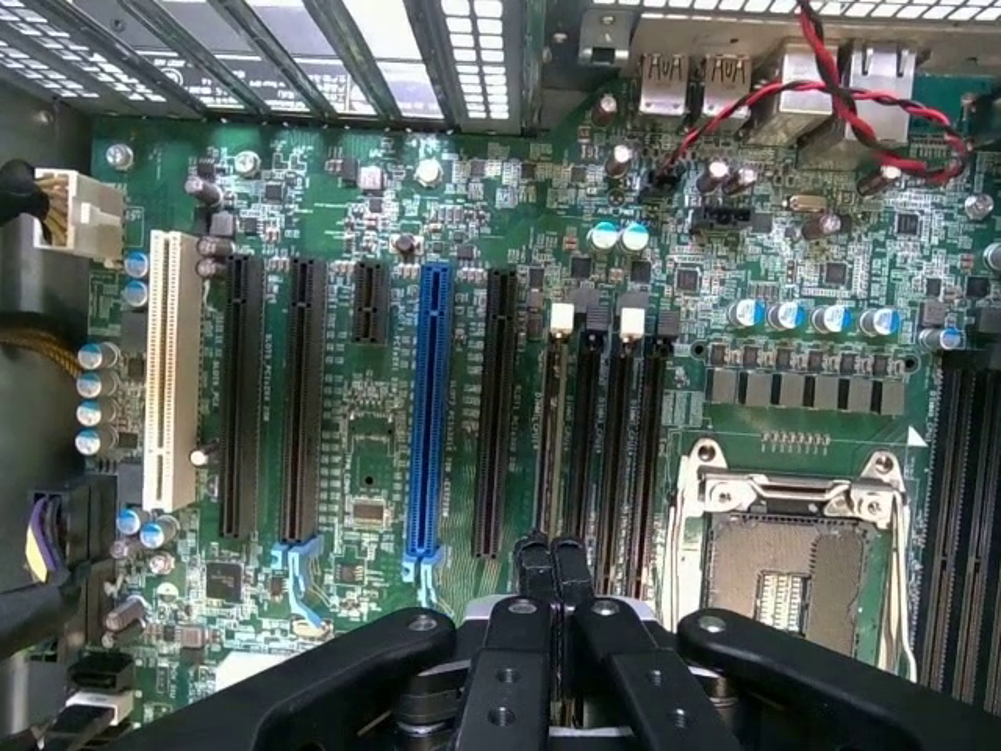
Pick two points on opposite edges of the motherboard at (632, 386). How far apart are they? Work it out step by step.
Real span ≈ 27.1 cm
Endpoints: (82, 420), (939, 368)
Apparent span = √((939 − 82)² + (420 − 368)²) = 859 px
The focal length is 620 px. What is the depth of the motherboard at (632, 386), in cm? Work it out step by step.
Distance = focal length × real span ÷ apparent span = 620 × 27.1 ÷ 859 = 19.6 cm
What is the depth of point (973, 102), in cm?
18.2
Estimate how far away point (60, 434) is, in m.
0.196
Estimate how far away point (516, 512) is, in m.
0.199
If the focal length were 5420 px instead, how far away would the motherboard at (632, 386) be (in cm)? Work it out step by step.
Distance = focal length × real span ÷ apparent span = 5420 × 27.1 ÷ 859 = 171.0 cm
